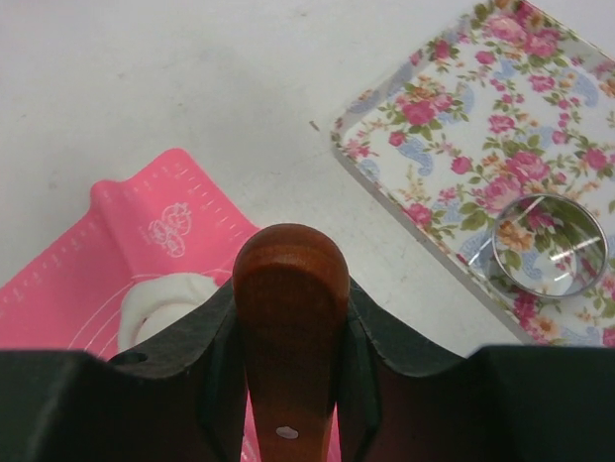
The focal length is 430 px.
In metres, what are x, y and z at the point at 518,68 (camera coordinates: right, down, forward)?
(0.174, -0.134, 0.354)

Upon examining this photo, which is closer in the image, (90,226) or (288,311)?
(288,311)

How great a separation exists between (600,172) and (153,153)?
0.35 meters

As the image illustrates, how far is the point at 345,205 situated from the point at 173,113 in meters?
0.17

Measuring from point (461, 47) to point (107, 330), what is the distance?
367mm

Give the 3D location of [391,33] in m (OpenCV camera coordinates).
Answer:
(0.075, -0.176, 0.382)

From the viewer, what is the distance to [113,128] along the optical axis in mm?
377

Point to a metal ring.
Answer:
(548, 244)

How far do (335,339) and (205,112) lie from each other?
0.31 metres

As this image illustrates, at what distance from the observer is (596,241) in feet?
0.98

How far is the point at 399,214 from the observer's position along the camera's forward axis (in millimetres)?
325

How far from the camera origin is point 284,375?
116 millimetres

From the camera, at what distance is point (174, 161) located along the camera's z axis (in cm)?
36.0

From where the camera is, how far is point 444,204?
321 millimetres

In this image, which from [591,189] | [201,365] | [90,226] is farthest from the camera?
[90,226]

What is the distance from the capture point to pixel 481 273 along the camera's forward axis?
302 millimetres

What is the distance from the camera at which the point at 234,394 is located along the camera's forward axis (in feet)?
0.28

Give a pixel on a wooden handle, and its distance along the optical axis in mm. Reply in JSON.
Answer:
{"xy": [290, 269], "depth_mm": 95}

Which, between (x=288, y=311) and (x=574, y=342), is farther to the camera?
(x=574, y=342)
